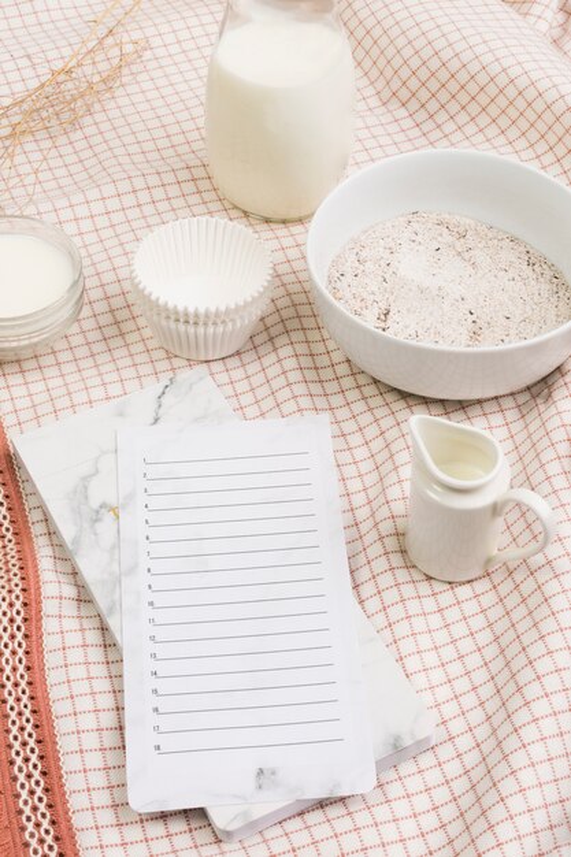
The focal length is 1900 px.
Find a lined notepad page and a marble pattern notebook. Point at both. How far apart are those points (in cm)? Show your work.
Lined notepad page: pixel (237, 619), depth ≈ 83.7 cm
Marble pattern notebook: pixel (95, 556), depth ≈ 86.3 cm
Offset across the image ≈ 7.0 cm
Depth offset = 86.3 − 83.7 = 2.6 cm
Total distance = √(offset across the image² + depth offset²) = √(7.0² + 2.6²) = 7.5 cm
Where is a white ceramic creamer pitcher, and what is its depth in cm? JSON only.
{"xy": [463, 501], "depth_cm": 81.1}
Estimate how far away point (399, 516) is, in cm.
88.6
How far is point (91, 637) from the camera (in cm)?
84.4
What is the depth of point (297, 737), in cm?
80.0
